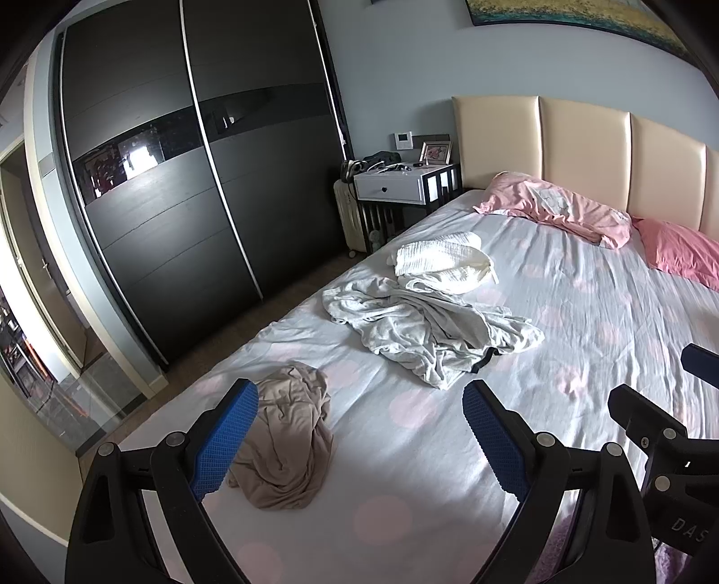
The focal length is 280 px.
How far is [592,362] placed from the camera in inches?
14.74

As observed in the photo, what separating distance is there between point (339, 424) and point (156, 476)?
1.250 ft

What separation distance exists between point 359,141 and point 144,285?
1.663m

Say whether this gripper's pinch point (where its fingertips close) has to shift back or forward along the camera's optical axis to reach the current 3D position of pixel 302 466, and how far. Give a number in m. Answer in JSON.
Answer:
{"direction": "forward", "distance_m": 0.204}

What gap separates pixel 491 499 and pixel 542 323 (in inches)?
14.88

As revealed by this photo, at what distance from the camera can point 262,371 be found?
528mm

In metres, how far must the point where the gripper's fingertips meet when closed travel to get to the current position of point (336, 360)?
0.402

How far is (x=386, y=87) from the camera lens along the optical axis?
4.389ft

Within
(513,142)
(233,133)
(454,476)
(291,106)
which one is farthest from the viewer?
(291,106)

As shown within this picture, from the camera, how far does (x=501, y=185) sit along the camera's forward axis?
1015 mm

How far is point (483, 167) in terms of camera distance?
1.207 meters

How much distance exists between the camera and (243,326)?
4.951ft

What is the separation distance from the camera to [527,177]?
1.006m

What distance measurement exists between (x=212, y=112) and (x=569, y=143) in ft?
5.725

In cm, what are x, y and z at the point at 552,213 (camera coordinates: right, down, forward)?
(74.1, -35.0, 83.7)

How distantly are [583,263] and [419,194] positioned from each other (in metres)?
0.829

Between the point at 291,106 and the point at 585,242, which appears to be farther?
the point at 291,106

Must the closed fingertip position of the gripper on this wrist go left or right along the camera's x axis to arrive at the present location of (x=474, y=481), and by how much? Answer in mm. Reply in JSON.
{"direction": "right", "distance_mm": 151}

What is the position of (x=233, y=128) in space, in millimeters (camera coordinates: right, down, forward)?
(-674, -938, 1142)

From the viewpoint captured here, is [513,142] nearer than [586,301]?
No

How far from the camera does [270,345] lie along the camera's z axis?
59.7 cm

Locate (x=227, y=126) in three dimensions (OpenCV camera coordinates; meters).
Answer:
(-0.701, -0.939, 1.115)

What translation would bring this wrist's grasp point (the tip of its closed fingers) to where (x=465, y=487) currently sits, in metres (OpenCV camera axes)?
(0.137, 0.204, 0.152)

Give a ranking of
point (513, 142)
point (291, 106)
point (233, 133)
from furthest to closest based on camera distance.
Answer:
point (291, 106), point (233, 133), point (513, 142)

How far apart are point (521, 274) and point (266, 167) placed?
139.2cm

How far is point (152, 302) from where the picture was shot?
1.134m

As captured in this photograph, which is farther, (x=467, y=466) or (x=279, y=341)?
(x=279, y=341)
